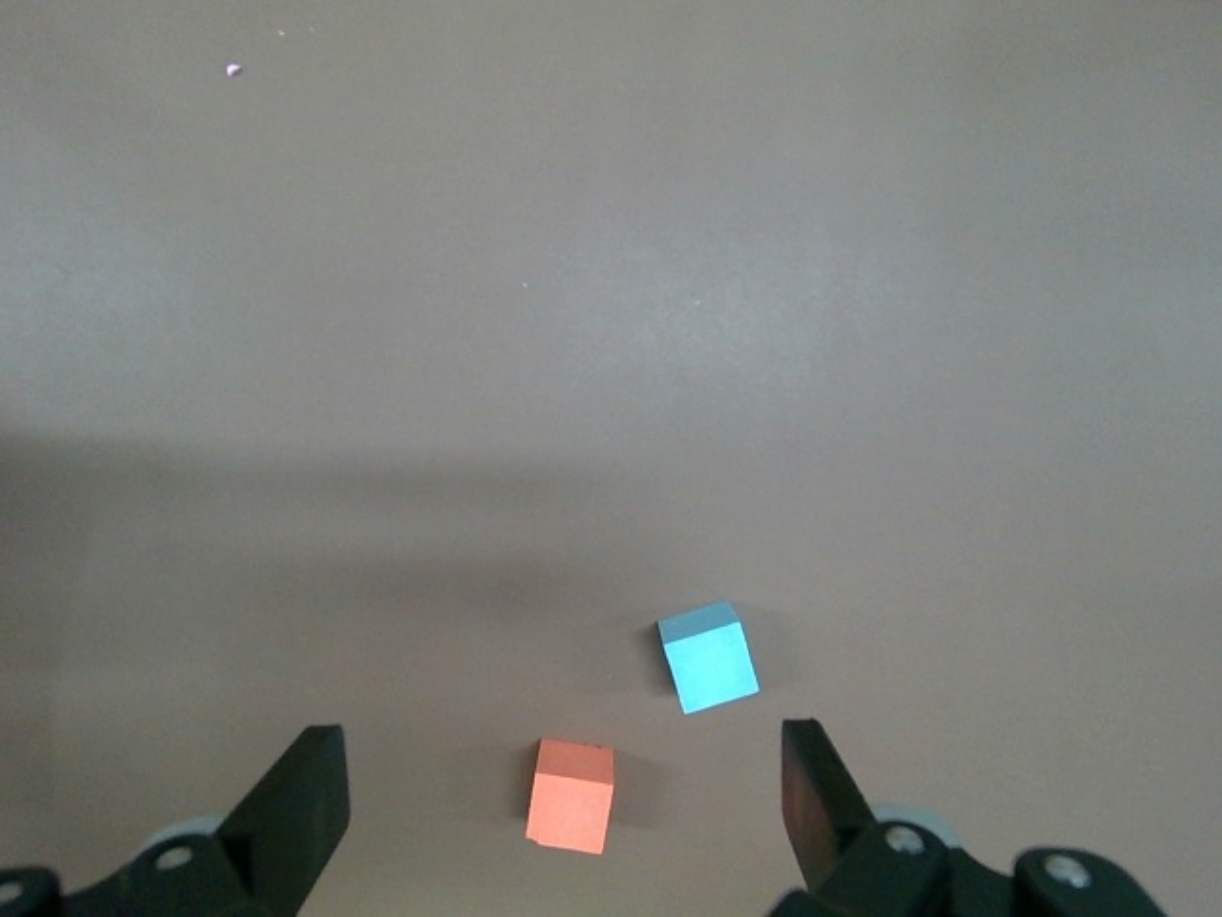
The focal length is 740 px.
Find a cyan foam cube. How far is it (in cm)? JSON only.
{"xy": [707, 648], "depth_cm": 55.9}
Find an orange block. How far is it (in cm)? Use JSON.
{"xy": [575, 774], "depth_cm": 57.9}
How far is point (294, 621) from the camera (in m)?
0.605
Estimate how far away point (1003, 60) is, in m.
0.568
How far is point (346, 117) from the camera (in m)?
0.561
